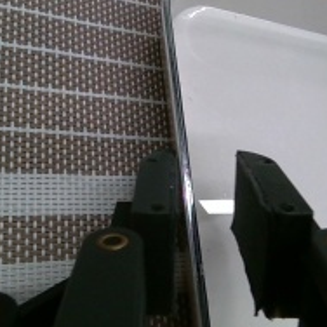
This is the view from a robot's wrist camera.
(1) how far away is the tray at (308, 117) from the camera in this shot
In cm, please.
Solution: Depth: 14.9cm.
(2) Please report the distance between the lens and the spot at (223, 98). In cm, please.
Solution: It's roughly 12.7cm from the lens.
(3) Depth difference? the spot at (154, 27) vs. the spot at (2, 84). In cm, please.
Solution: About 2.8cm further away.
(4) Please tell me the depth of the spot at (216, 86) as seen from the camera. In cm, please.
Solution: 12.9cm.
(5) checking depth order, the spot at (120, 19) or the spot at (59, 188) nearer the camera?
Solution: The spot at (59, 188).
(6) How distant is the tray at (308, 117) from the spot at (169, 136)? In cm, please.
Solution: 6.3cm or so.
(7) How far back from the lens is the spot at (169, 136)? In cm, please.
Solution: I'd say 12.2cm.
